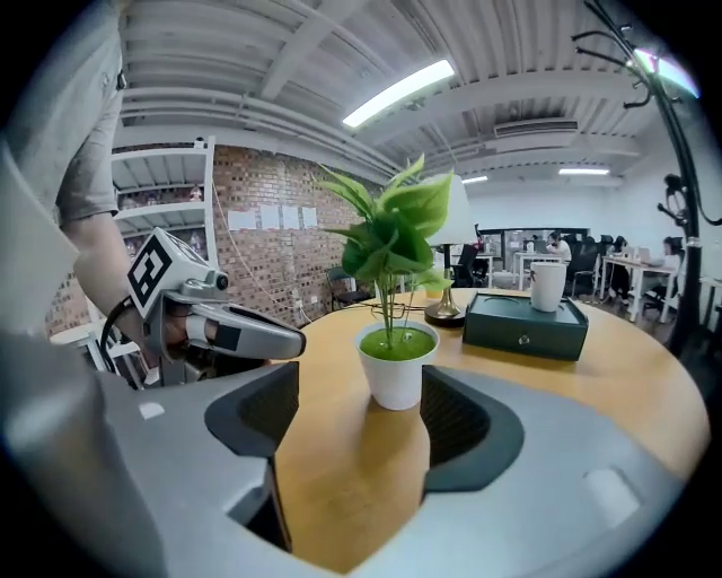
Prompt: Assess if the point at (380, 383) is at a larger distance from the camera than the point at (473, 317). Reply YES or NO.
Response: NO

Prompt: the point at (377, 334) or the point at (326, 382) nearer to camera
Use a full sentence.
Response: Of the two, the point at (377, 334) and the point at (326, 382), the one nearest the camera is the point at (377, 334).

Prompt: What's the depth of the point at (349, 216) in this frame? Use a full sentence.
Response: From where the picture was taken, the point at (349, 216) is about 281.2 centimetres away.

Prompt: Range to the point at (437, 138)? Use a full sentence.
Response: Measured from the camera, the point at (437, 138) is 243.9 centimetres away.

Prompt: Depth of the point at (355, 171) from the viewer? Use a full sentence.
Response: Along the camera's viewing axis, the point at (355, 171) is 283.2 centimetres out.

